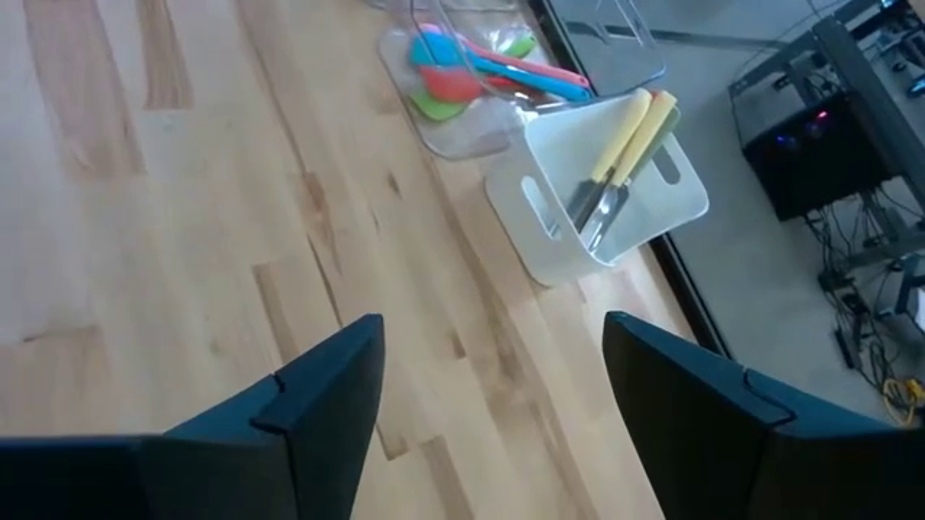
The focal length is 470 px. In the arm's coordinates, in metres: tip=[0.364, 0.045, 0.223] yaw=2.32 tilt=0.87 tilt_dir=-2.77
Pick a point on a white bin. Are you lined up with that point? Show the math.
White bin: pixel (538, 171)
Where the gripper would land if lowered straight down: (330, 423)
Error right in the picture ≈ 0.127 m
Error up in the picture ≈ 0.186 m
Picture right, in the arm's axes = (cos(yaw), sin(yaw)) = (cos(2.32), sin(2.32)) = (-0.681, 0.732)
Picture up, in the arm's axes = (-sin(yaw), cos(yaw)) = (-0.732, -0.681)
Move = error right · picture right + error up · picture up = 0.127 · (-0.681, 0.732) + 0.186 · (-0.732, -0.681) = (-0.223, -0.034) m
Target = tip + move = (0.364, 0.045) + (-0.223, -0.034) = (0.141, 0.011) m
Length of the move = √((-0.223)² + (-0.034)²) = 0.226 m
Lined up (within 0.02 m)? 0.226 ≥ 0.02, so no
